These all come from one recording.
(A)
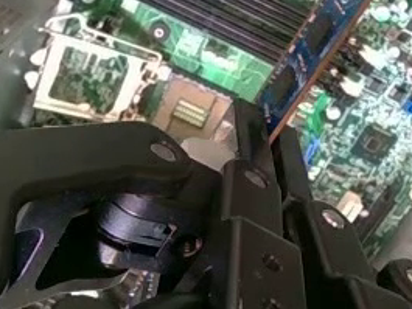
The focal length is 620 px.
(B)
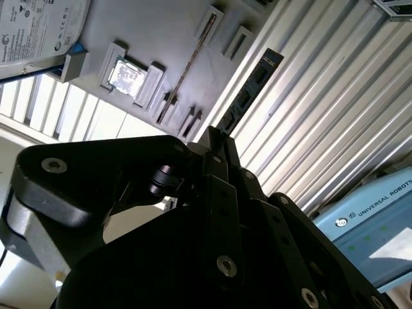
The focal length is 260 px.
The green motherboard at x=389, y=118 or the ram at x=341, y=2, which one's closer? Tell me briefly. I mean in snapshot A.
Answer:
Looks like the ram.
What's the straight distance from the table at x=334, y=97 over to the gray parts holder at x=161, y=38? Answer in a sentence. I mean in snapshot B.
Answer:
The distance is about 8.6 in.
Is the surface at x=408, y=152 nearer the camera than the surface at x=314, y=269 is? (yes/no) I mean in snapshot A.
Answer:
No
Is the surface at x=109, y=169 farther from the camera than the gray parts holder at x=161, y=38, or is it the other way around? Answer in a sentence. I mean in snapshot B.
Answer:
That's the gray parts holder at x=161, y=38.
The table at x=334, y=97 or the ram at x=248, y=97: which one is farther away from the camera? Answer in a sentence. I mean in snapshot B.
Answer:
The more distant is the table.
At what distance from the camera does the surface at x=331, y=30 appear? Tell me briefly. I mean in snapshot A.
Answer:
Around 5.9 in.
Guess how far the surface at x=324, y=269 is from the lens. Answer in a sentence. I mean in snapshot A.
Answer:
The depth is 4.3 in.
